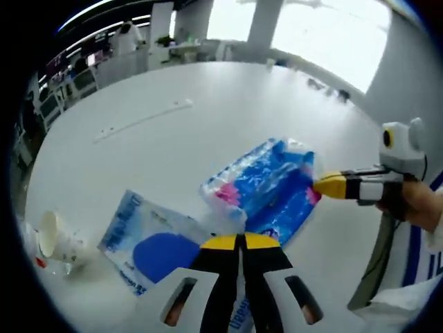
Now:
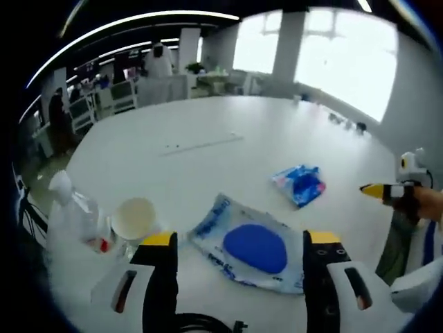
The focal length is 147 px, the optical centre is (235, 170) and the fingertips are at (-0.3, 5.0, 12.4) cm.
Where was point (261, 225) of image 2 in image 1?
[181, 233]
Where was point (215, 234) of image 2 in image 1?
[126, 246]
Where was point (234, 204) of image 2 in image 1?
[146, 204]
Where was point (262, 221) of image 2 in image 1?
[182, 228]
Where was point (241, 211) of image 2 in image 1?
[154, 214]
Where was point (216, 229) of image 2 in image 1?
[126, 238]
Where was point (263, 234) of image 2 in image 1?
[182, 245]
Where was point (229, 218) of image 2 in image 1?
[141, 224]
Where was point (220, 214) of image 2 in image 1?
[129, 218]
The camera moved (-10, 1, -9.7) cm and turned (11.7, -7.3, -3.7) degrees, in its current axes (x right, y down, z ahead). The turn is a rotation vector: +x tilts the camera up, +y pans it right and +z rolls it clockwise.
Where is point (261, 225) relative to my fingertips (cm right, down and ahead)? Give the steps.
Same point in image 1: (181, 233)
Lens distortion: too large to triangulate
Estimated depth ~ 24.9 cm
Right of the camera ~ 4.7 cm
Down from the camera ~ 9.7 cm
From the fingertips = (right, down, depth) - fingertips = (4.7, 9.7, 24.9) - (-0.3, 5.0, 12.4) = (5.0, 4.7, 12.5) cm
Would closing now pinch that exact spot? no
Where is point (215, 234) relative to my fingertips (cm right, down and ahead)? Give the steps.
Same point in image 1: (126, 246)
Lens distortion: too large to triangulate
Estimated depth ~ 22.5 cm
Right of the camera ~ -3.3 cm
Down from the camera ~ 10.5 cm
From the fingertips = (right, down, depth) - fingertips = (-3.3, 10.5, 22.5) - (-0.3, 5.0, 12.4) = (-3.0, 5.5, 10.1) cm
Would closing now pinch that exact spot? no
